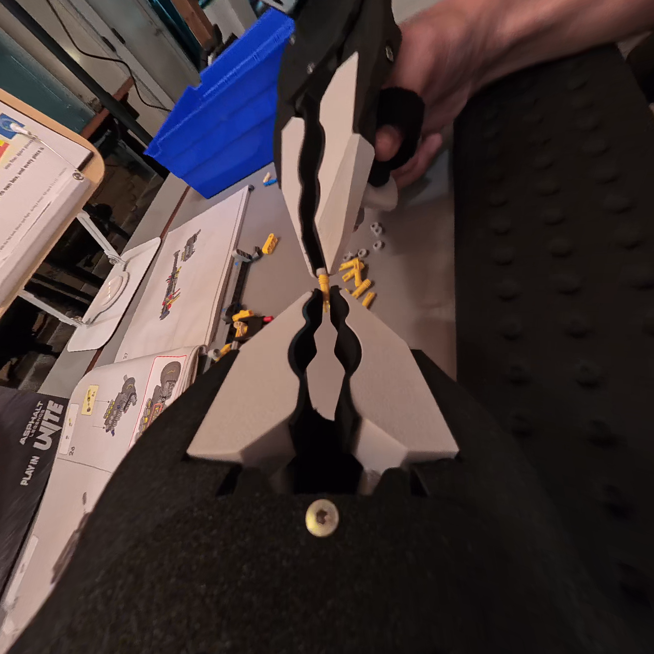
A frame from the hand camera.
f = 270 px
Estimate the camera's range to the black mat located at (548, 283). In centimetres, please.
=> 13.2
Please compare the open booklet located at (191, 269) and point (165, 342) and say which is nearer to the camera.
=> point (165, 342)
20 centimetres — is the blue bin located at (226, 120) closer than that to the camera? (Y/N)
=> N
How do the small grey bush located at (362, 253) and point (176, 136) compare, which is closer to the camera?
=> small grey bush located at (362, 253)
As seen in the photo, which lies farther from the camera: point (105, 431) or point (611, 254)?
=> point (105, 431)
